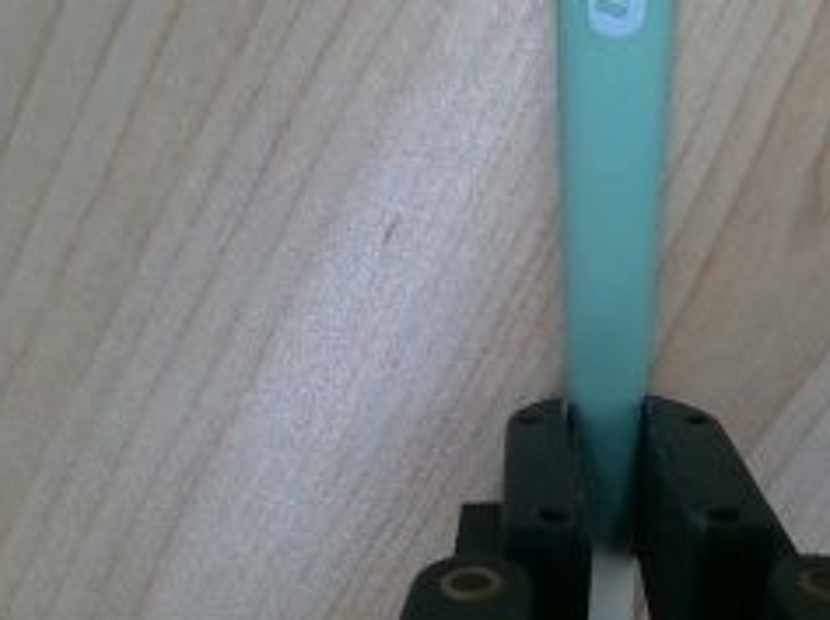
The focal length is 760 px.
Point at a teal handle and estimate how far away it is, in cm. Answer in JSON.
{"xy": [614, 246], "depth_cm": 8.4}
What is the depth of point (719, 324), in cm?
10.7
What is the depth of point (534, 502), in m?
0.08
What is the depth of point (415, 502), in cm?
11.3
